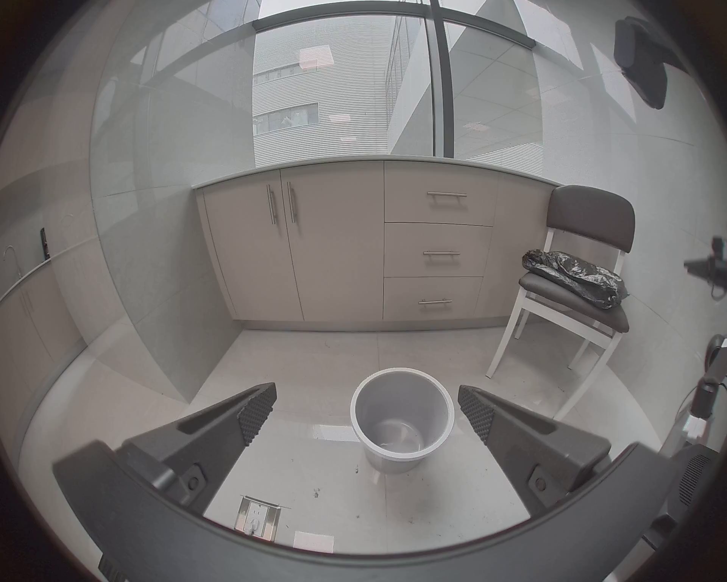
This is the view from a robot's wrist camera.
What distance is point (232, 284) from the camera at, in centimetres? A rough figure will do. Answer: 82 centimetres.
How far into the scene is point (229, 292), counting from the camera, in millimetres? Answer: 839 millimetres.
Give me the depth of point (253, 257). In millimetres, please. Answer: 759 millimetres.
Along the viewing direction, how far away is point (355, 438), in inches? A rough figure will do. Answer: 21 inches.
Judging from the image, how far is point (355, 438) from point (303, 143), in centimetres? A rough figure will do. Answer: 148 centimetres.
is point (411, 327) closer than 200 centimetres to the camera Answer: Yes.
